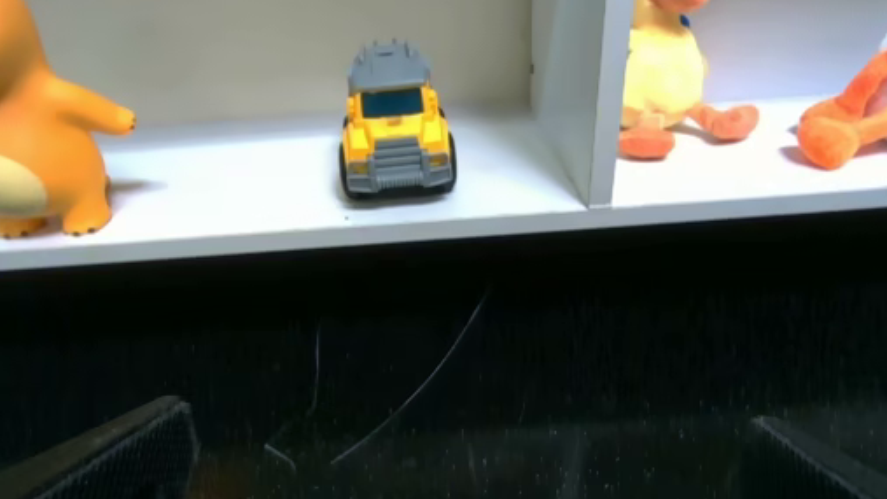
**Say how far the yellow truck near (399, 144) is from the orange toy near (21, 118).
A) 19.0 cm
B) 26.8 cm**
A) 19.0 cm

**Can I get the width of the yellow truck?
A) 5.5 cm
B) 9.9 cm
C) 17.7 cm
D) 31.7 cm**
A) 5.5 cm

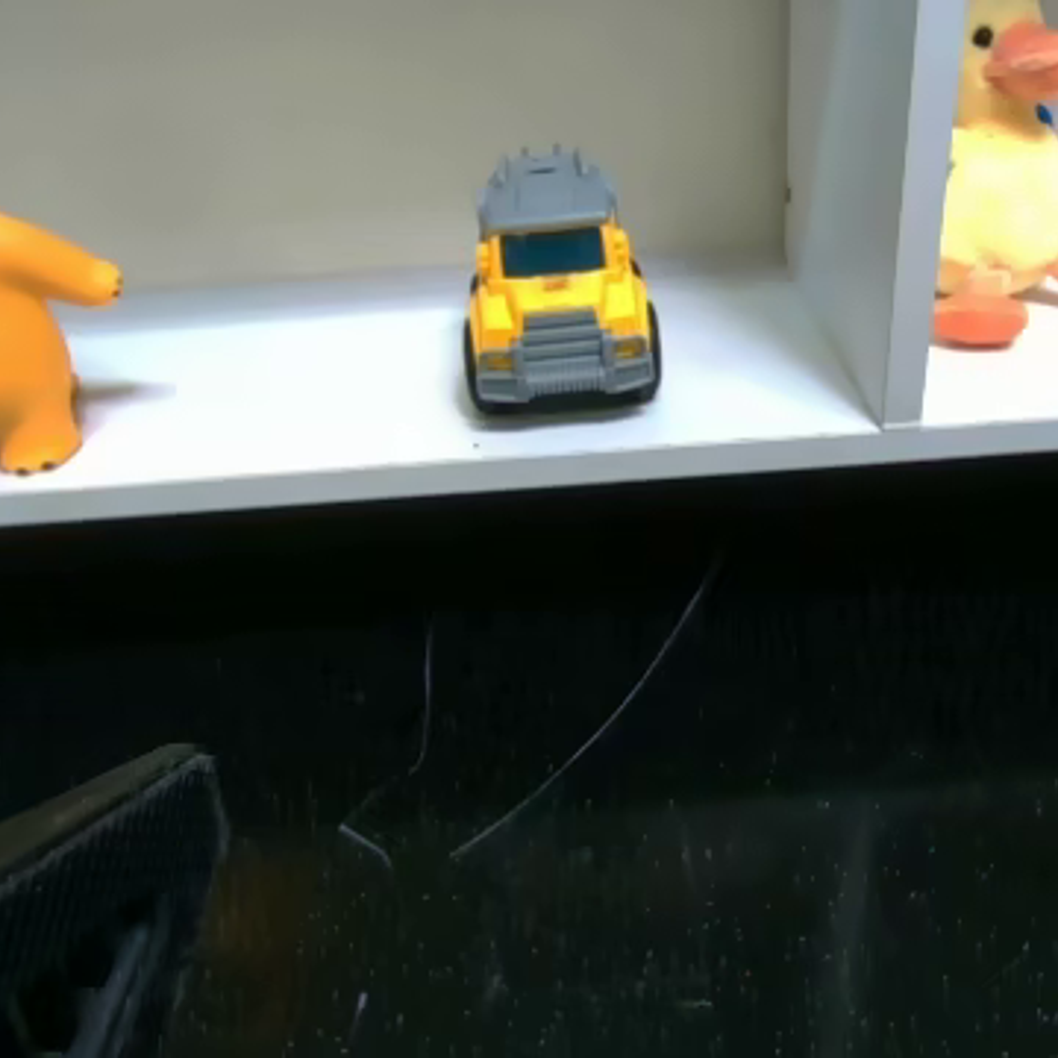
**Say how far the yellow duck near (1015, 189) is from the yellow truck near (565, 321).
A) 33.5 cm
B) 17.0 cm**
B) 17.0 cm

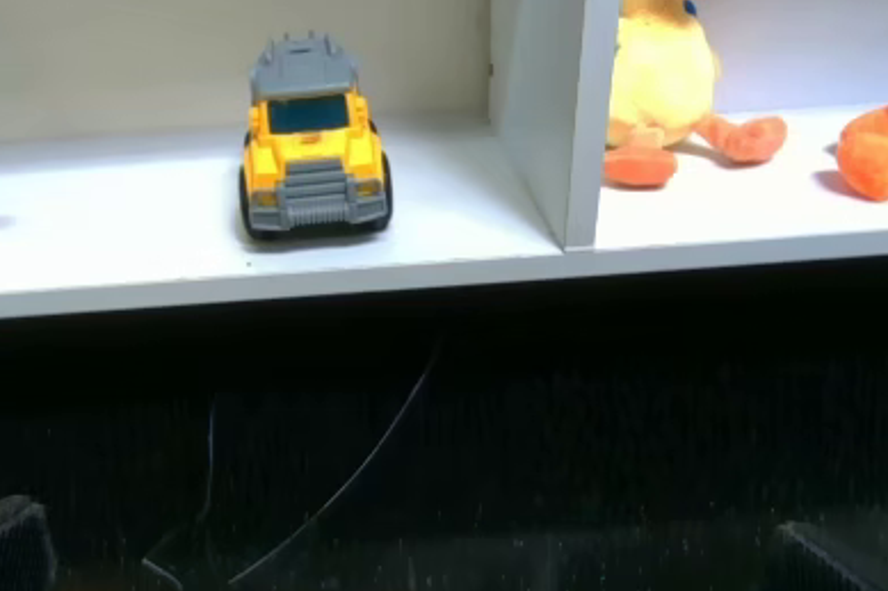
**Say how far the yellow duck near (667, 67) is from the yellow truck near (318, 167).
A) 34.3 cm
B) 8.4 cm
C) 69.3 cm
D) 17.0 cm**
D) 17.0 cm

